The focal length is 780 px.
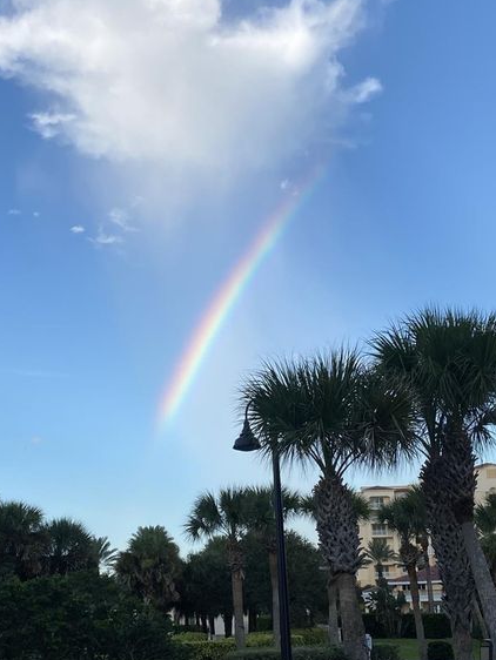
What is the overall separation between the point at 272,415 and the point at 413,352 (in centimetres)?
308

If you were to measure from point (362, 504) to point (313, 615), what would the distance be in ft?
61.7

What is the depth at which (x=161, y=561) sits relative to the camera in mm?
41482

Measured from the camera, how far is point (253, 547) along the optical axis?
1861 inches

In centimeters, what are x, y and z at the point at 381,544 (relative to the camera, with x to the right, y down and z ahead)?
(1107, 1781, 6488)

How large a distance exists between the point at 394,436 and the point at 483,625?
20207mm

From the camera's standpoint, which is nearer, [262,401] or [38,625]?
[262,401]

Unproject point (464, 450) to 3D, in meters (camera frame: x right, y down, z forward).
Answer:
(3.74, 2.08, 13.49)

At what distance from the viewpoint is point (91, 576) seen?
26.1 meters

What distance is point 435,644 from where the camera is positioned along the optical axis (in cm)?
3301

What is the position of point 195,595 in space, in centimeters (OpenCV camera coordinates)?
(-337, 1718, 5029)

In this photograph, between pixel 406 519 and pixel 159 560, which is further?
pixel 159 560

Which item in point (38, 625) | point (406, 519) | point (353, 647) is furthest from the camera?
point (406, 519)

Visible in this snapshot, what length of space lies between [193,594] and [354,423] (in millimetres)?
40788

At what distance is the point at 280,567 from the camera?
40.3 ft

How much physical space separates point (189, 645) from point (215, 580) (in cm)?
1832

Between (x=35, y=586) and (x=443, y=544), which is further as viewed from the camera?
(x=35, y=586)

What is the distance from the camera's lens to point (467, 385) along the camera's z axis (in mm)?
13110

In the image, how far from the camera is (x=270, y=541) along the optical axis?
34604mm

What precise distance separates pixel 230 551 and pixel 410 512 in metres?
7.96

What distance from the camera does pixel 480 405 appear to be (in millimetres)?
13381

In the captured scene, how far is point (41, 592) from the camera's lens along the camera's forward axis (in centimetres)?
2414

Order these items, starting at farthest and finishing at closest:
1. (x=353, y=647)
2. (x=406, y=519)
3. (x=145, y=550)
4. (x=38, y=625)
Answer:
(x=145, y=550) → (x=406, y=519) → (x=38, y=625) → (x=353, y=647)
